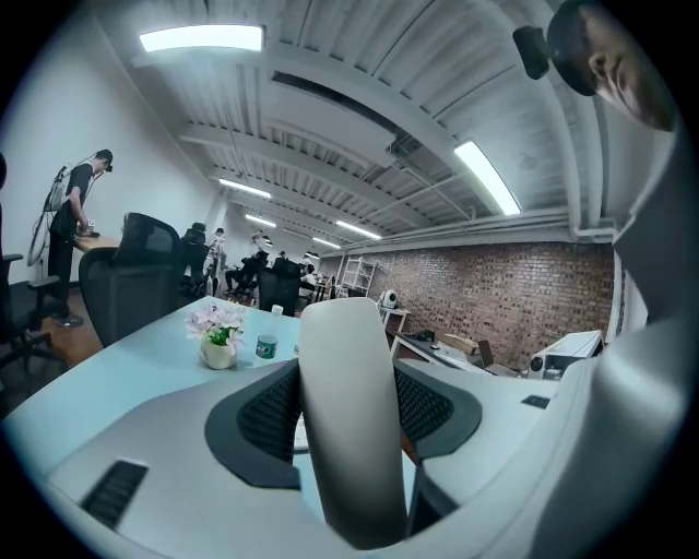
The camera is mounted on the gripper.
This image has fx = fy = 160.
Input: I want to know how far the handset at column 347, row 426 is from the camera. [m] Format: JSON
Output: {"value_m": 0.07}
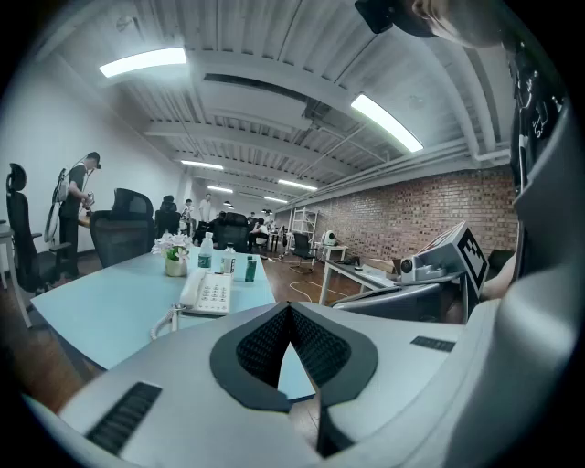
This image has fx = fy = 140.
Input: I want to know how far the telephone at column 208, row 292 is from the camera. [m] Format: JSON
Output: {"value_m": 0.42}
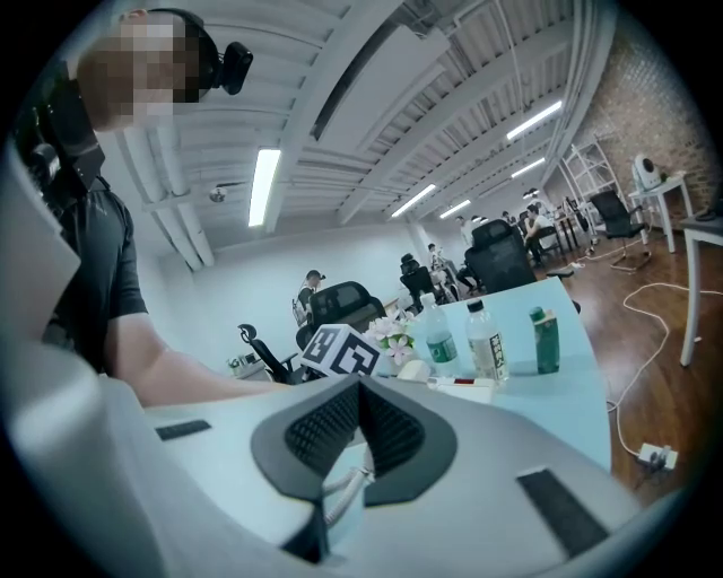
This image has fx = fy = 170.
Input: I want to know how far the spot at pixel column 355, row 241 is from the camera. [m] Format: JSON
Output: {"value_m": 3.71}
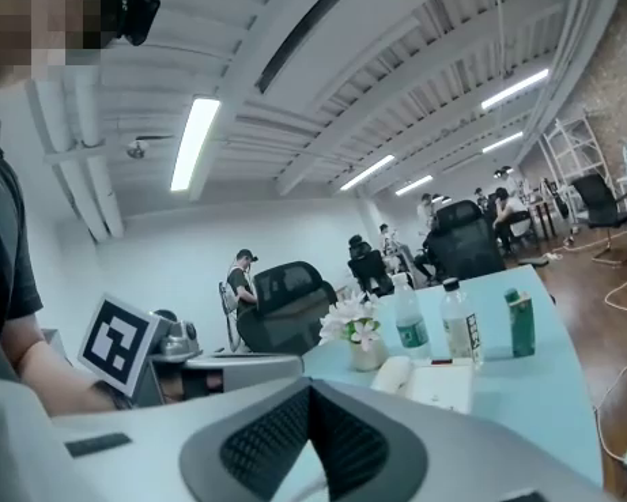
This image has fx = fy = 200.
Input: I want to know how far the phone at column 438, row 384 is from the camera. [m] Format: JSON
Output: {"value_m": 0.26}
